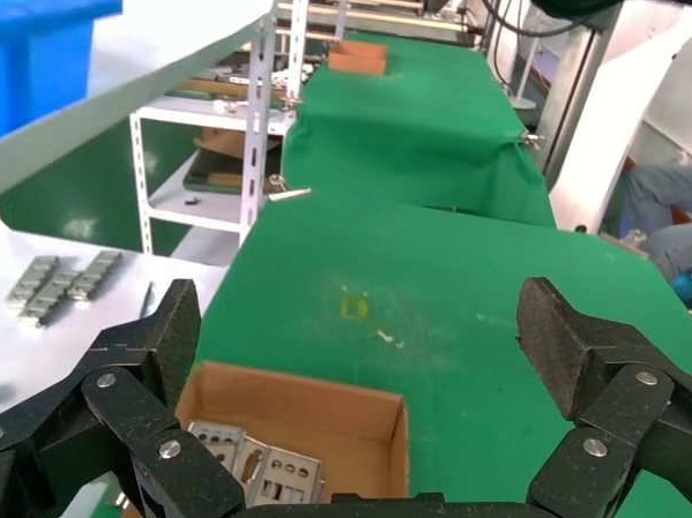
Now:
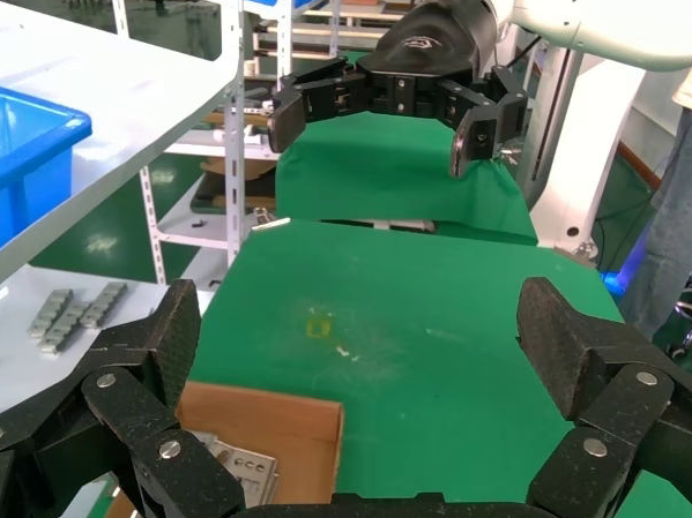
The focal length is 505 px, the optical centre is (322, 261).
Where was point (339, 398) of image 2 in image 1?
[391, 389]
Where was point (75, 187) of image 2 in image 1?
[93, 85]
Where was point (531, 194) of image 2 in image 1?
[541, 189]
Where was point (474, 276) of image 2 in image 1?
[520, 260]
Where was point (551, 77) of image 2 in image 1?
[568, 72]
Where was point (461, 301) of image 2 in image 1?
[511, 286]
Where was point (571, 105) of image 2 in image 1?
[590, 96]
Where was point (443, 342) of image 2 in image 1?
[497, 329]
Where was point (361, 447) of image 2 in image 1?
[420, 448]
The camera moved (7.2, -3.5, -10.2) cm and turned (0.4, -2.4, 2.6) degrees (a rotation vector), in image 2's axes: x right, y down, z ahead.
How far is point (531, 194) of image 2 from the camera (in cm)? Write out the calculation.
In image 1: (541, 189)
Lens distortion: small
Corrected for the turn = (541, 189) rotated by (-0.4, 2.4, -2.6) degrees = (563, 181)
Parallax in x = 563 - 531 = 32 px
Pixels from centre = 563 - 322 = 241 px
Depth = (focal length * move right - pixels from centre * move ahead) / parallax = (505 * 7.2 - 241 * (-10.2)) / 32 = (3636 - (-2458.2)) / 32 = 6094.2 / 32 = 190.4 cm
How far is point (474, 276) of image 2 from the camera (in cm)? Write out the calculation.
In image 1: (520, 260)
Lens distortion: small
Corrected for the turn = (520, 260) rotated by (-0.4, 2.4, -2.6) degrees = (545, 254)
Parallax in x = 545 - 474 = 71 px
Pixels from centre = 545 - 322 = 223 px
Depth = (focal length * move right - pixels from centre * move ahead) / parallax = (505 * 7.2 - 223 * (-10.2)) / 71 = (3636 - (-2274.6)) / 71 = 5910.6 / 71 = 83.2 cm
